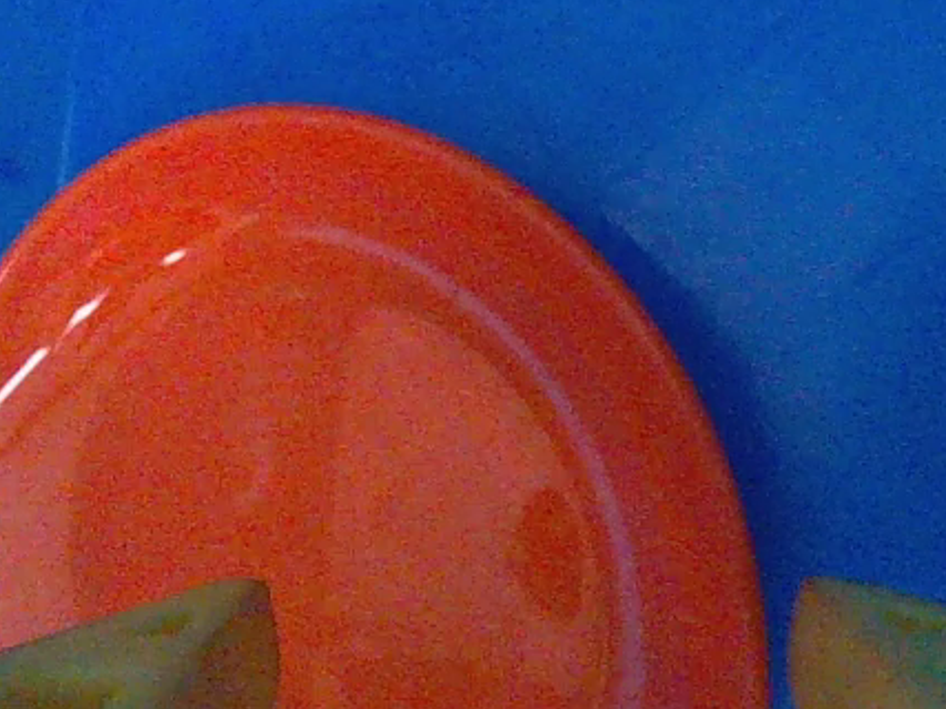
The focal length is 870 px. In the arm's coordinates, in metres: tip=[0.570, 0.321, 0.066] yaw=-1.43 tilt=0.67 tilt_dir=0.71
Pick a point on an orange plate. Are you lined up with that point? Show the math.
Orange plate: at (291, 348)
Going straight down, the gripper lands at: (605, 576)
Offset right in the picture ≈ -0.054 m
Offset up in the picture ≈ 0.032 m
Picture right, in the arm's axes = (cos(yaw), sin(yaw)) = (cos(-1.43), sin(-1.43)) = (0.140, -0.990)
Picture up, in the arm's axes = (-sin(yaw), cos(yaw)) = (0.990, 0.140)
Move = offset right * picture right + offset up * picture up = -0.054 * (0.140, -0.990) + 0.032 * (0.990, 0.140) = (0.024, 0.058) m
New position = tip + move = (0.570, 0.321) + (0.024, 0.058) = (0.594, 0.379) m
Distance to move = sqrt(0.024^2 + 0.058^2) = 0.063 m
Lined up (within 0.02 m)? 0.063 >= 0.02, so no
